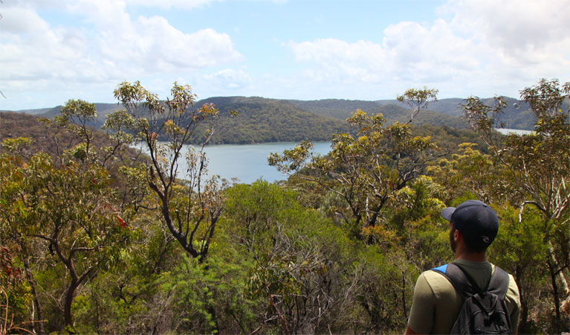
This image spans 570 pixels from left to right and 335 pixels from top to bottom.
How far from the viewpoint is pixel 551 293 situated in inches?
410

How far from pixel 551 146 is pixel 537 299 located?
537 cm

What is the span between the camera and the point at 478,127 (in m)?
10.5

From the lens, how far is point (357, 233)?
39.1 ft

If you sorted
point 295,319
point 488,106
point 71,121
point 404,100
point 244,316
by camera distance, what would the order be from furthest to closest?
point 71,121
point 404,100
point 488,106
point 244,316
point 295,319

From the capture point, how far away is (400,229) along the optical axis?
1323 centimetres

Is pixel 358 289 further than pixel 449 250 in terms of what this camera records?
No

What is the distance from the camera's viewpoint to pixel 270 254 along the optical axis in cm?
559

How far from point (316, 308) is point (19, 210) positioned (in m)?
6.52

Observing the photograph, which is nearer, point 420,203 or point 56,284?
point 56,284

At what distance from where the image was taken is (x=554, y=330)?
823 cm

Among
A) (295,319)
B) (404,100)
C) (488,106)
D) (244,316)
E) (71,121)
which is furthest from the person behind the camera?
(71,121)

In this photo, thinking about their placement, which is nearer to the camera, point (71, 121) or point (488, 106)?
point (488, 106)

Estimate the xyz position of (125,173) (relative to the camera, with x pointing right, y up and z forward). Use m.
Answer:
(-7.74, -0.31, 15.06)

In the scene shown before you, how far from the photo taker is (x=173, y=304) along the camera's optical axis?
8180mm

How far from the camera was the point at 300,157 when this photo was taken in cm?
1275

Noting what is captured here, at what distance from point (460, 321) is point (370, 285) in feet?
29.2

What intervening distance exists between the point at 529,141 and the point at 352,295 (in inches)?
276

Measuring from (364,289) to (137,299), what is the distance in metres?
6.91

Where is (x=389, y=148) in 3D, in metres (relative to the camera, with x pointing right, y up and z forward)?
(4.40, 0.80, 13.05)

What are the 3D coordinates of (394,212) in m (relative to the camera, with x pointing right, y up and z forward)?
(4.46, -1.83, 12.68)

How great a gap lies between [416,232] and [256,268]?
8708 millimetres

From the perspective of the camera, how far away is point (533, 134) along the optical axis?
943 centimetres
